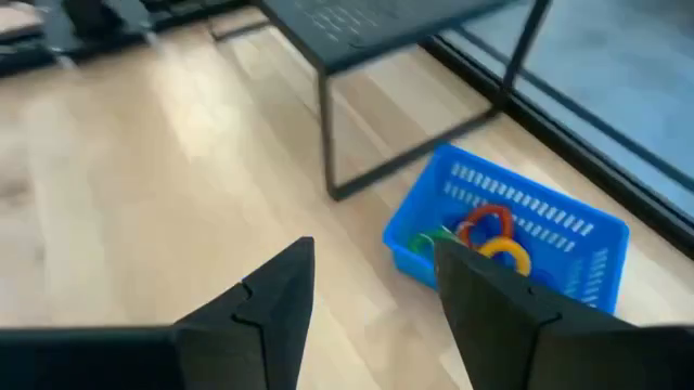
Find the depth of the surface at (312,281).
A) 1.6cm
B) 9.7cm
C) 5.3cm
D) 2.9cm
B
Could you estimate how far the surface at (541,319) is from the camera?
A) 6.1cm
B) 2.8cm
A
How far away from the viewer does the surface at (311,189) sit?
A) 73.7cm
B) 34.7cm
B
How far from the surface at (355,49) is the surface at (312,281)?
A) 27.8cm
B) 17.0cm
B
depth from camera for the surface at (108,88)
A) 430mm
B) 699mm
A
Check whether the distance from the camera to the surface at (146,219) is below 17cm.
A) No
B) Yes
A
